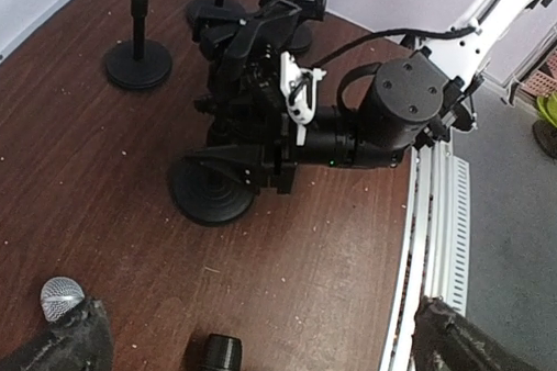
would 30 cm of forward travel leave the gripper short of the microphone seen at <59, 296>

No.

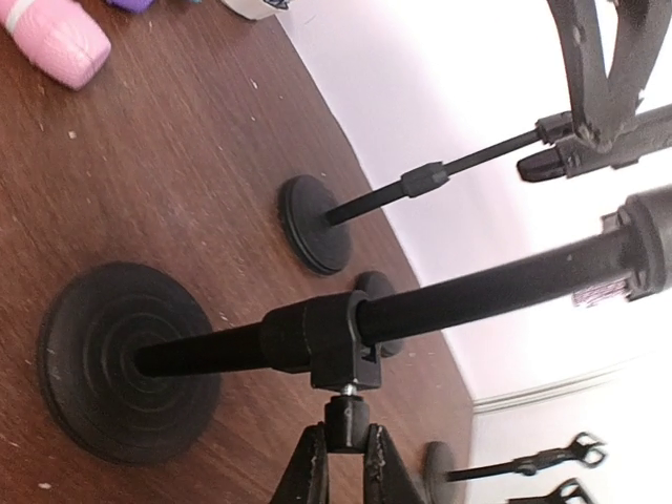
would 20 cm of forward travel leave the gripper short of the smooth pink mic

No.

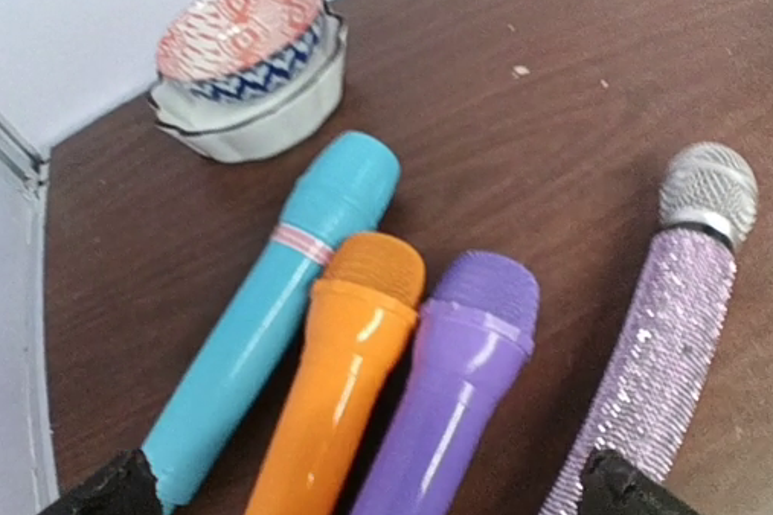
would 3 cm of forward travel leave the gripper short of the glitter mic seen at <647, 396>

Yes.

